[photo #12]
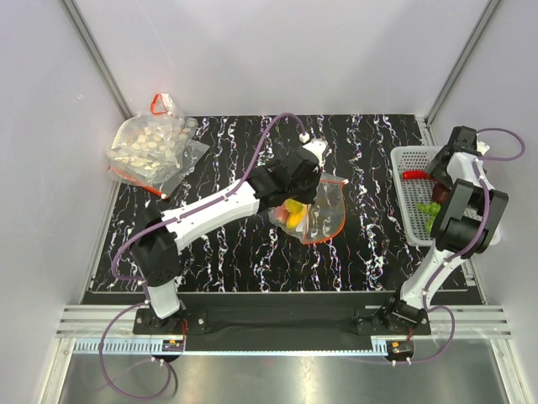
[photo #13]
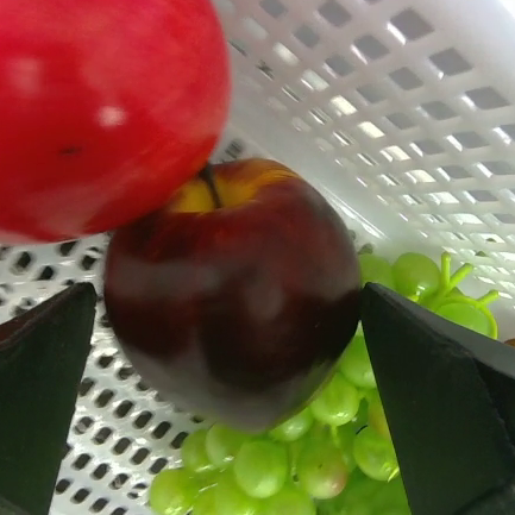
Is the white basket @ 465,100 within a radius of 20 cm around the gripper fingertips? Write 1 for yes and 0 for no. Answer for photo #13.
1
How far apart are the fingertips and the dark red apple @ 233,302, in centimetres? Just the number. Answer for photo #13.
4
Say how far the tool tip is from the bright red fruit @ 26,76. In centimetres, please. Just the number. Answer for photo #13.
9
